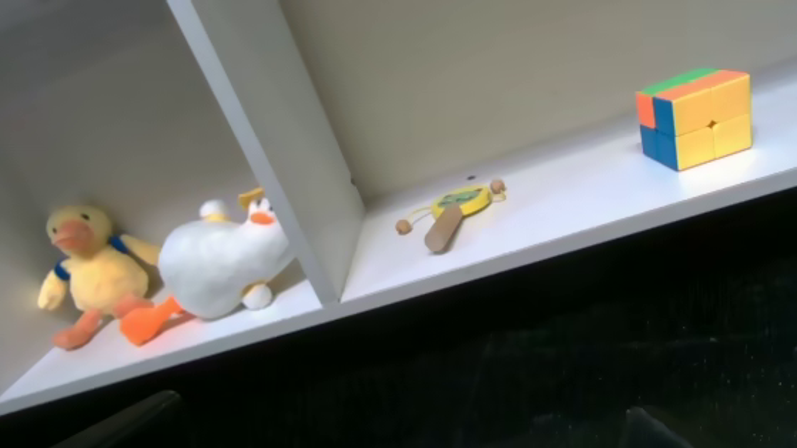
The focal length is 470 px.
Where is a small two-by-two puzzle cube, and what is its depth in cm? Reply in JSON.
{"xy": [696, 106], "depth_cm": 30.1}
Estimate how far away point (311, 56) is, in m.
0.42
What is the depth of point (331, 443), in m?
0.34
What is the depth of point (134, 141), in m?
0.43
